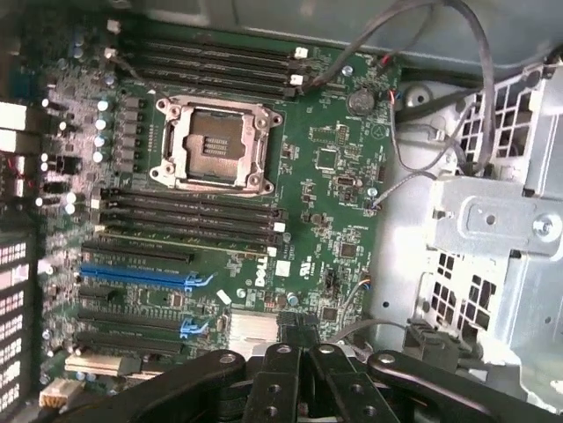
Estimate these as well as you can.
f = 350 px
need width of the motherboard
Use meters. Around 0.284 m, I'd say.
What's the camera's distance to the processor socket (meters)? Maybe 0.283 m.
